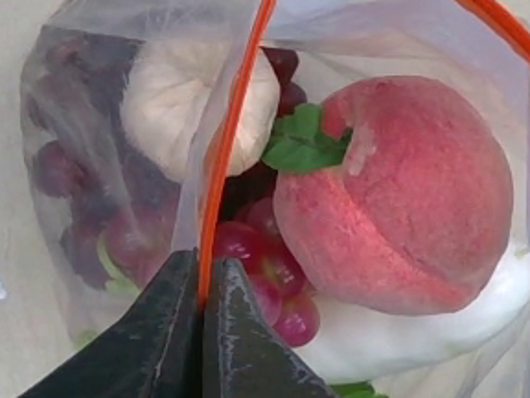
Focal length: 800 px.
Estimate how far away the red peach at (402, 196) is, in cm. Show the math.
True size ≈ 6.9 cm
Edges: (341, 299), (463, 96)
Apparent size = √((463 − 341)² + (299 − 96)²) = 237 px
Distance from the camera = focal length × true size ÷ apparent size = 800 × 6.9 ÷ 237 = 23.3 cm
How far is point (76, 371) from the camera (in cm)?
8.9
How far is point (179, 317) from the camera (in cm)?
10.9
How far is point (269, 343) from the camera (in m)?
0.098
